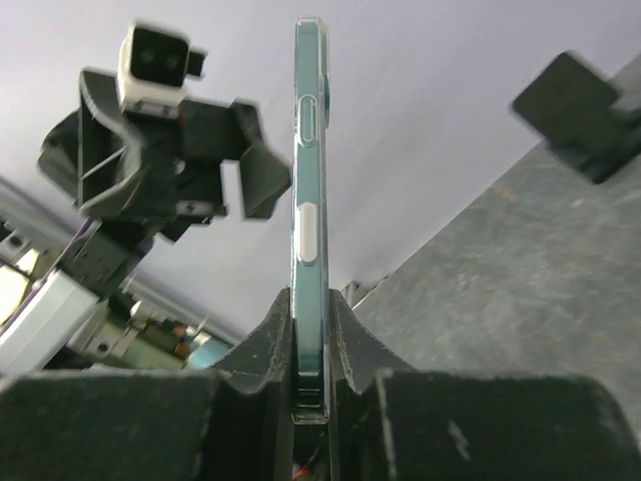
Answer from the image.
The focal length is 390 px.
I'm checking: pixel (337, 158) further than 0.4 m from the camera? yes
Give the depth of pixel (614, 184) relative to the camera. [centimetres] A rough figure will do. 36
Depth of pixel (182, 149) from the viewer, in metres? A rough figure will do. 0.30
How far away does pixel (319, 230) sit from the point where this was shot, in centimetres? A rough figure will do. 12
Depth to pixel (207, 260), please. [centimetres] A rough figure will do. 78
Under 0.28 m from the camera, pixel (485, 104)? no
